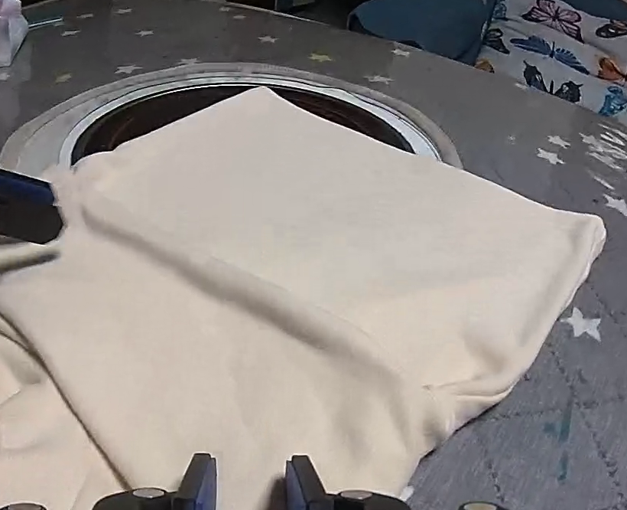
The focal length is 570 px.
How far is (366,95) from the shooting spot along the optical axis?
1.607 feet

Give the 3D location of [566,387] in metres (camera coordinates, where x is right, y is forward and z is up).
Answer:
(0.115, 0.233, -0.056)

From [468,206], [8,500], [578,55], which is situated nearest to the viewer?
[8,500]

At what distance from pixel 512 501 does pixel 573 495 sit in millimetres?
28

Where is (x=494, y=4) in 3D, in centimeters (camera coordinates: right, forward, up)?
(64.5, 179.0, 88.4)

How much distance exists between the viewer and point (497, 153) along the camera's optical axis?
421mm

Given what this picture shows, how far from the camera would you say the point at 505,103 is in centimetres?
52.7

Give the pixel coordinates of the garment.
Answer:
[287, 276]

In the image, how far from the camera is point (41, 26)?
2.120ft

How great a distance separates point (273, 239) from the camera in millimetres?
289

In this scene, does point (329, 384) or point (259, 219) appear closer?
point (329, 384)

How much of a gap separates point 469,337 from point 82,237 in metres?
0.185

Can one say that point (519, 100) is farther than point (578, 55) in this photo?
No

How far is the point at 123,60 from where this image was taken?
1.724ft

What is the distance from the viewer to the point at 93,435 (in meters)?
0.172

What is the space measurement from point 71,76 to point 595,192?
46.2cm

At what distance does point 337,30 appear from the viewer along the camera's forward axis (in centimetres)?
66.8

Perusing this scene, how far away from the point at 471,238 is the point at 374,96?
0.226m
